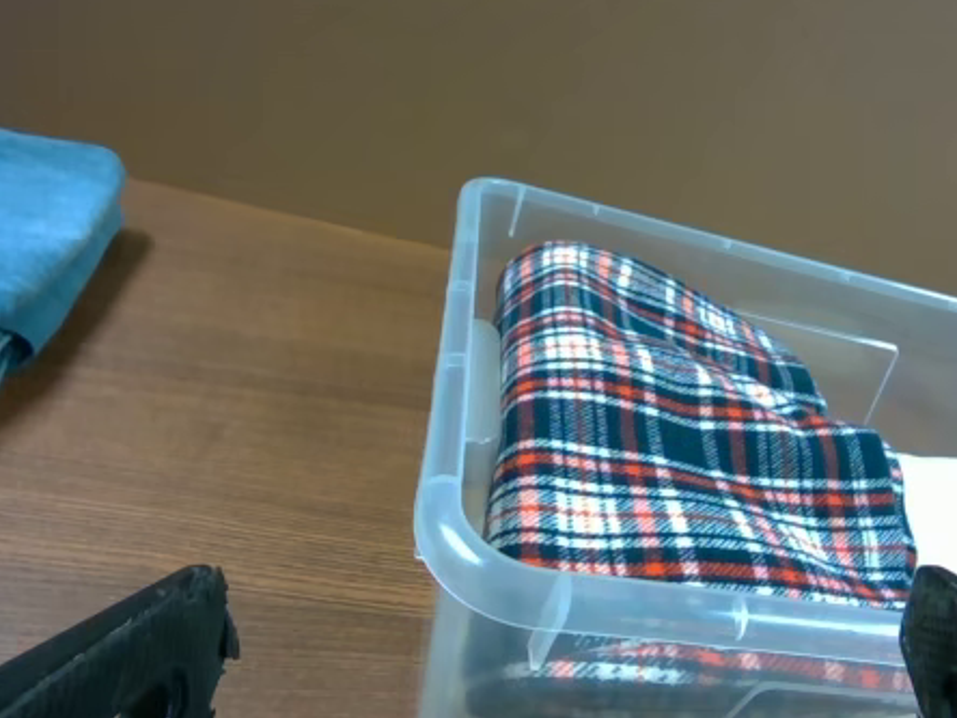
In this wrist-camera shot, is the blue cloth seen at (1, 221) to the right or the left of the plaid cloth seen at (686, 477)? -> left
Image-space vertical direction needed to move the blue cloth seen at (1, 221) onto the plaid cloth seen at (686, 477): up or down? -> down
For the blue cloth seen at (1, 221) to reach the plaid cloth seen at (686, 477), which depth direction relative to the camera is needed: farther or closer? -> closer
